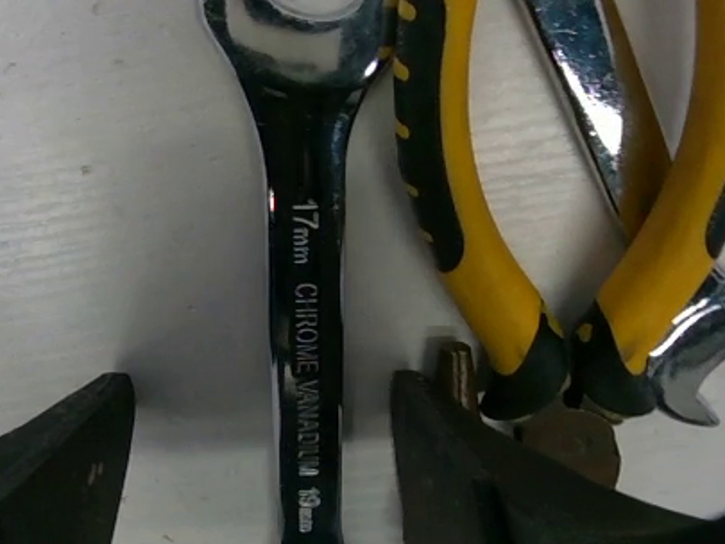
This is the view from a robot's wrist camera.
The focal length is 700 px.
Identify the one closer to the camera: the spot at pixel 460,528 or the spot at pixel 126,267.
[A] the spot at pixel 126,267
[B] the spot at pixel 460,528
[B]
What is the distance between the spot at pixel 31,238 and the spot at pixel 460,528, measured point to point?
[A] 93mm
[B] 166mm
[A]
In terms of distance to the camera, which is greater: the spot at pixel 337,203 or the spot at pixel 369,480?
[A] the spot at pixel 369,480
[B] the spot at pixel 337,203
[A]
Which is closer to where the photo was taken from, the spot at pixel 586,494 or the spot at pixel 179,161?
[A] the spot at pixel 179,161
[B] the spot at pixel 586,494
[B]
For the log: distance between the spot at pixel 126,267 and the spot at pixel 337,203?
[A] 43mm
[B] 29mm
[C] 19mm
[A]
